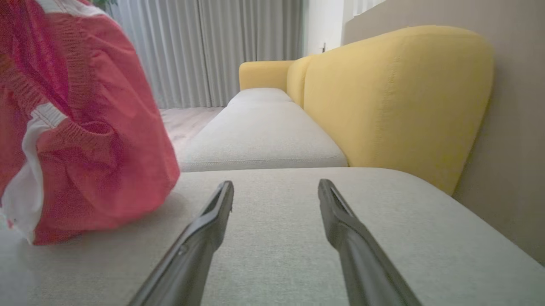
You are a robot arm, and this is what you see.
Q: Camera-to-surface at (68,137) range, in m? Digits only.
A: 0.186
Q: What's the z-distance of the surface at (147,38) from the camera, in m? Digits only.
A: 3.247
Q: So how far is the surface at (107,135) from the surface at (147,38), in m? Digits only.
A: 4.102
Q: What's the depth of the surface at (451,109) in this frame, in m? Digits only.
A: 0.509
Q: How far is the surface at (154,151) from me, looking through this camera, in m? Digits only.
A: 0.239
